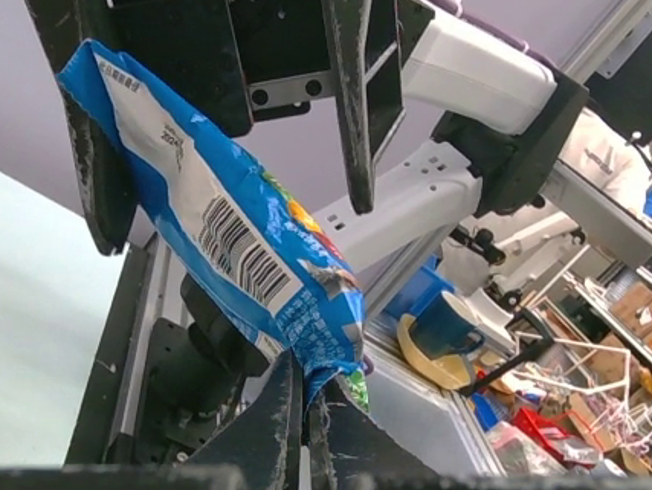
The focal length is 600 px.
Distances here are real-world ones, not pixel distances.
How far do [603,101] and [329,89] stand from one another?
0.811m

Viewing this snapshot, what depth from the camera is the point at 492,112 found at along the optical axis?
0.459 metres

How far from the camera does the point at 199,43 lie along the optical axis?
211 millimetres

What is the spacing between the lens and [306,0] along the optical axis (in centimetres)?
21.7

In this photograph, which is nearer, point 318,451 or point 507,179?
point 318,451

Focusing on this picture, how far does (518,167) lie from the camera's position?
1.652 feet

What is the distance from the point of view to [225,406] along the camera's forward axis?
0.519m

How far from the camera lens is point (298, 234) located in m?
0.134

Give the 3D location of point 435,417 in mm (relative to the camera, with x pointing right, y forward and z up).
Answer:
(164, 874, -258)

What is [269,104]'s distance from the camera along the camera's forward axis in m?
0.230

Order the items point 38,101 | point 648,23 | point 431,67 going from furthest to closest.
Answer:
point 648,23 → point 38,101 → point 431,67

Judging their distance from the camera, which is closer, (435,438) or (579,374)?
(435,438)

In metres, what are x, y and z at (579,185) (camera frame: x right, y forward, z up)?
(0.402, 0.965, 0.093)

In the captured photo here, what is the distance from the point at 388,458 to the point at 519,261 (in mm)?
1457

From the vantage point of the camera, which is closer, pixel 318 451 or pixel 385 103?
pixel 318 451

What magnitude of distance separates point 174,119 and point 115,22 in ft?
0.244

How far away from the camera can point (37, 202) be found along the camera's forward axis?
64.4cm

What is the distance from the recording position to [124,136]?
0.522ft

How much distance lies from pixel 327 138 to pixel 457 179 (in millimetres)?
298

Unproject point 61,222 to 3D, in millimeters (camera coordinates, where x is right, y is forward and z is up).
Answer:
(-288, 645, 25)

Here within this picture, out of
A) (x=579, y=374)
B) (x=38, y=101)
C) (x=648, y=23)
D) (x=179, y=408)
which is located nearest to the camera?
(x=179, y=408)

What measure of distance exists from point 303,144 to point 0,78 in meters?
0.352

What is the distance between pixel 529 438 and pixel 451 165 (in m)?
3.114
